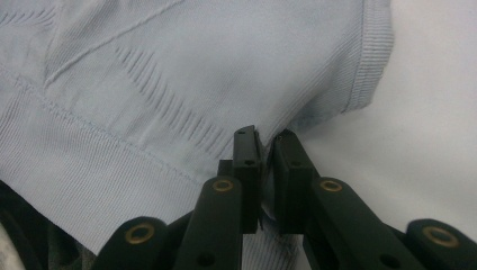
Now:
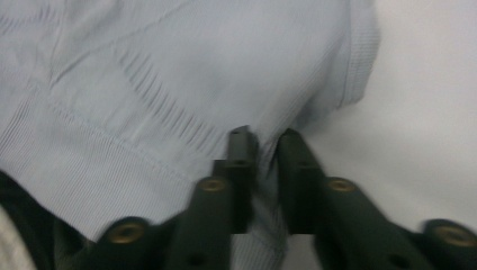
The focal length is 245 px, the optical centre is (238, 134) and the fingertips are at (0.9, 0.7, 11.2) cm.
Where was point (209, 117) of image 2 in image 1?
[216, 118]
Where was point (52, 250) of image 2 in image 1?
[46, 259]
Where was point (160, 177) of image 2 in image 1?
[168, 179]
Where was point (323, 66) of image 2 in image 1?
[329, 69]
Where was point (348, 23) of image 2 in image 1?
[360, 25]
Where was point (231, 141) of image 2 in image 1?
[236, 141]
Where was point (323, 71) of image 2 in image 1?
[329, 73]
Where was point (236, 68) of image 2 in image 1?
[243, 66]
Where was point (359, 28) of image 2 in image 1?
[372, 32]
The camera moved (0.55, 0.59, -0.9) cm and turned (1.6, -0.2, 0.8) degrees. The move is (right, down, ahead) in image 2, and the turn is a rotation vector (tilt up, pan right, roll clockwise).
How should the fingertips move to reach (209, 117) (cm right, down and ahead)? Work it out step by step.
Same point in image 1: (216, 118)
Lens distortion: small
Without the rotation = (216, 118) rotated by (-1.6, 0.2, -0.8) degrees = (217, 125)
Disparity in x = 217 - 209 = 8 px, too small to triangulate
Depth by eye: about 15.1 cm
Right of the camera = (x - centre x) * depth / focal length = (209 - 238) * 15.1 / 245 = -1.8 cm
Down from the camera = (y - centre y) * depth / focal length = (117 - 134) * 15.1 / 245 = -1.0 cm
From the fingertips = (right, down, depth) - fingertips = (-1.8, -1.0, 15.1) - (0.9, 0.7, 11.2) = (-2.7, -1.7, 3.9) cm
Is that point where the fingertips would close? no
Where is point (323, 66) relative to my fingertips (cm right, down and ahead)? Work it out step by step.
Same point in image 1: (329, 69)
Lens distortion: small
Without the rotation = (329, 69) rotated by (-1.6, 0.2, -0.8) degrees = (328, 75)
Disparity in y = 75 - 66 = 9 px, too small to triangulate
Depth by eye: about 12.3 cm
Right of the camera = (x - centre x) * depth / focal length = (323 - 238) * 12.3 / 245 = 4.3 cm
Down from the camera = (y - centre y) * depth / focal length = (66 - 134) * 12.3 / 245 = -3.4 cm
From the fingertips = (right, down, depth) - fingertips = (4.3, -3.4, 12.3) - (0.9, 0.7, 11.2) = (3.4, -4.1, 1.1) cm
Is that point where the fingertips would close? no
